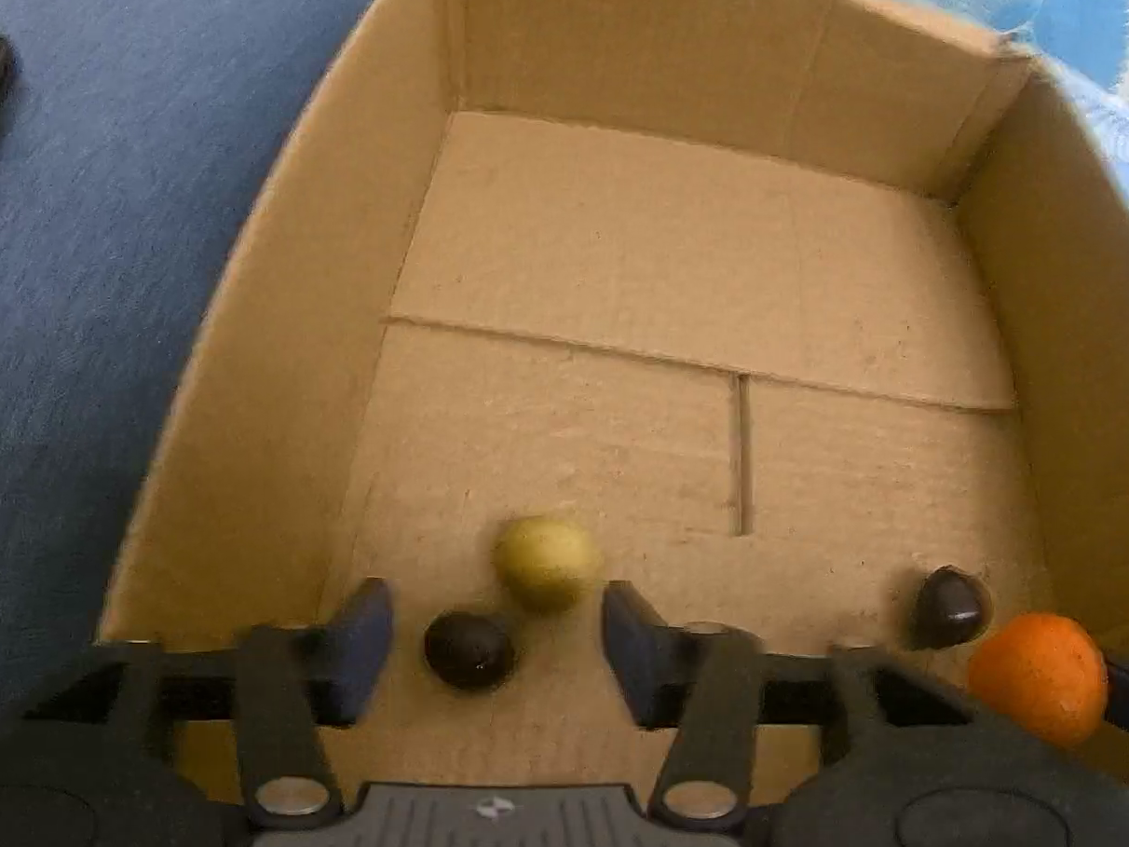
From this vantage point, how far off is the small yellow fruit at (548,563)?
19.2 centimeters
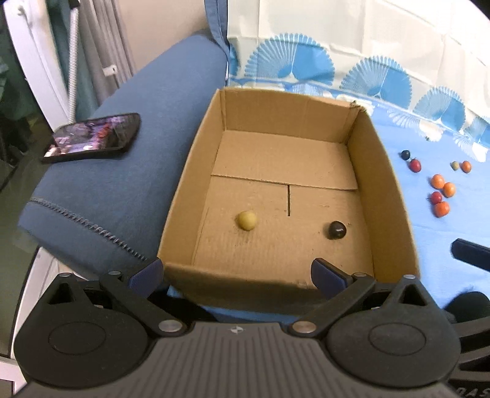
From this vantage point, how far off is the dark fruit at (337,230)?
30.6 centimeters
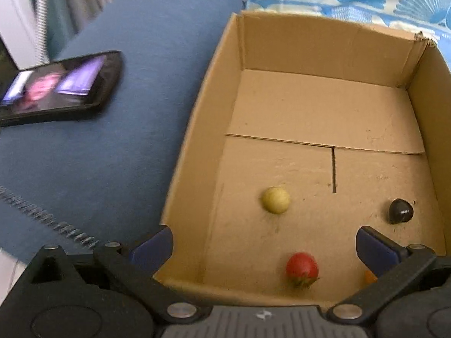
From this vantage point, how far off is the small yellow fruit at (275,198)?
28.2 centimeters
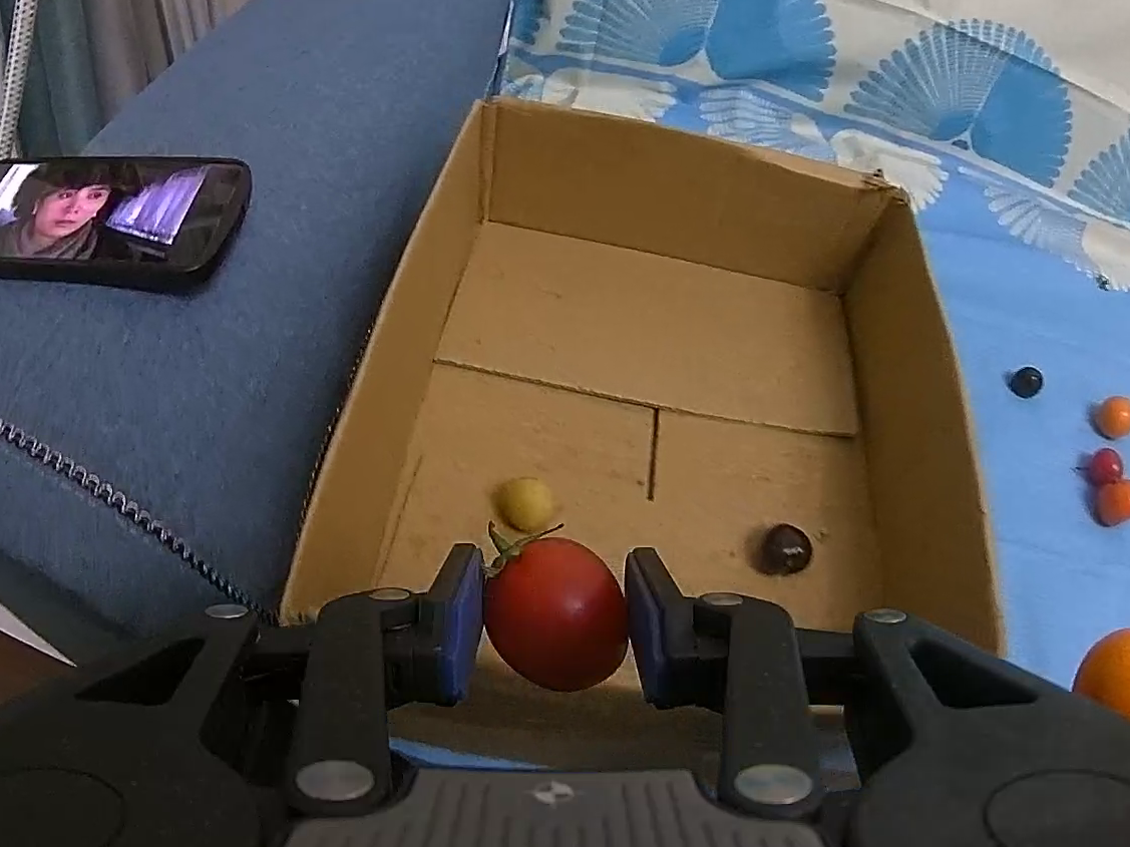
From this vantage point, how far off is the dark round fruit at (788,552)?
36.1 centimeters
